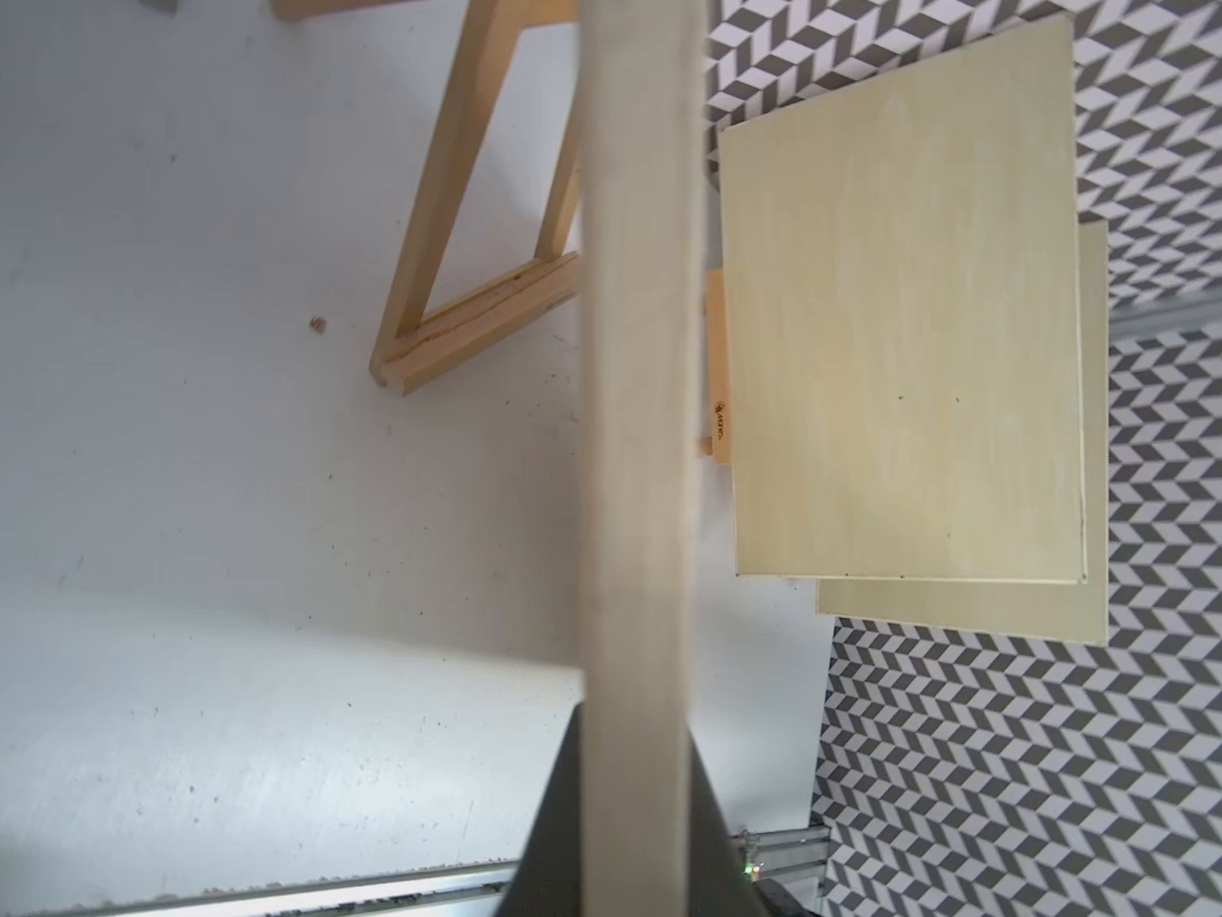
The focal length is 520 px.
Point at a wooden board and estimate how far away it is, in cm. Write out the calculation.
Position in the image: (900, 193)
Opposite edges: (895, 70), (908, 578)
Apparent size = √((908 - 895)² + (578 - 70)²) = 508 px
Real size ≈ 45.7 cm
Distance from the camera = focal length × real size / apparent size = 520 × 45.7 / 508 = 46.8 cm
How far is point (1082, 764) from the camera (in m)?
0.660
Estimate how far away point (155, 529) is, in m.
0.307
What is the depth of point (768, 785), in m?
0.747
